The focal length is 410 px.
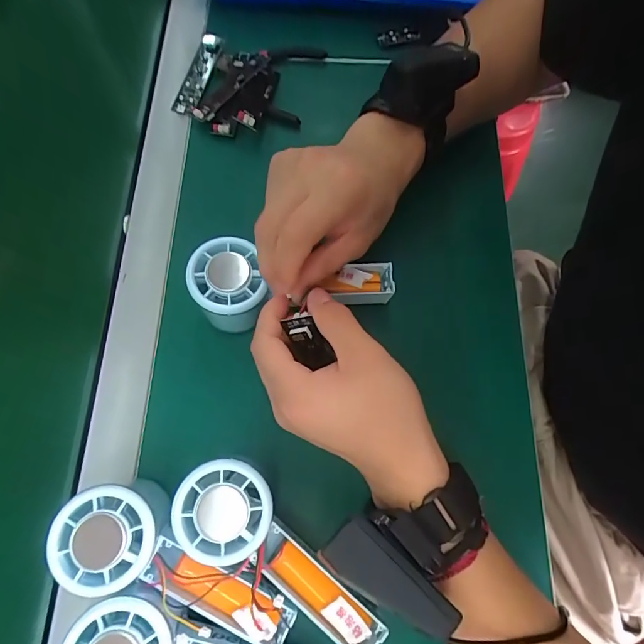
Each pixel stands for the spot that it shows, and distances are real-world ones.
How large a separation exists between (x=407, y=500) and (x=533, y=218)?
5.077 ft

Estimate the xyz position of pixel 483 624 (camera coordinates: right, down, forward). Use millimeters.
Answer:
(85, 159, 214)

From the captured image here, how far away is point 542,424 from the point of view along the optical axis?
0.397 metres

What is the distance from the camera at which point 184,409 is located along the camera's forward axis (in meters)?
0.319

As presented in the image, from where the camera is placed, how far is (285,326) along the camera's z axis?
0.262 m

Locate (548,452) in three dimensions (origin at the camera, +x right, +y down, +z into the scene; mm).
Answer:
(219, 126, 394)

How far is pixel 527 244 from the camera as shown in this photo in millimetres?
1540

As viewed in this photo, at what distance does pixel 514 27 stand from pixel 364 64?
0.448 feet

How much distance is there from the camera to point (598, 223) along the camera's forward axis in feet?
1.041

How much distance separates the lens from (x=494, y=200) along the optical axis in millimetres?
450

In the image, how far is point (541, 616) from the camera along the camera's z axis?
0.733ft

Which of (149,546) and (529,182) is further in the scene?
(529,182)

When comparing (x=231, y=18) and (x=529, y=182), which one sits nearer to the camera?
(x=231, y=18)

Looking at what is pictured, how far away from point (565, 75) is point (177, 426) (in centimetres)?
40.0

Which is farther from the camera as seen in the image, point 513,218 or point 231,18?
point 513,218

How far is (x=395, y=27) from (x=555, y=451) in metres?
0.443

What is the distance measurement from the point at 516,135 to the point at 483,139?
1.239 feet

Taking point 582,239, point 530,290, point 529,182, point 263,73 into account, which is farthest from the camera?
point 529,182

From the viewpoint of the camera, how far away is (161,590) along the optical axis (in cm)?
24.2

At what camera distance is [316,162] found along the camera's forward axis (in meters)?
0.251

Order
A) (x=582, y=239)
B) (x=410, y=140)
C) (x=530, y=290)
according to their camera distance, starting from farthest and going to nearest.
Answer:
1. (x=530, y=290)
2. (x=582, y=239)
3. (x=410, y=140)

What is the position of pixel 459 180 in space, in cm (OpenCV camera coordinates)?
(13.7, -14.1, 40.7)

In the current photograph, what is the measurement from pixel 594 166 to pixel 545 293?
4.272 feet
